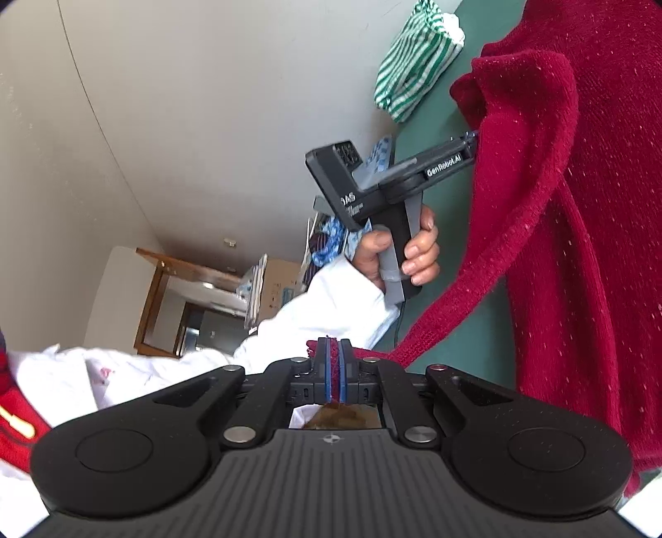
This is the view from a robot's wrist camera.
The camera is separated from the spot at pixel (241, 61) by 0.702 metres.
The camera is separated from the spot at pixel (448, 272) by 0.372 metres.
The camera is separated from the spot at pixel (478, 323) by 0.295 metres.
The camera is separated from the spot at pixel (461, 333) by 0.316 metres.
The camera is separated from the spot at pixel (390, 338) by 0.464 metres.
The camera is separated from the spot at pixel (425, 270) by 0.321 metres.
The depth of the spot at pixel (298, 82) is 0.783 metres.
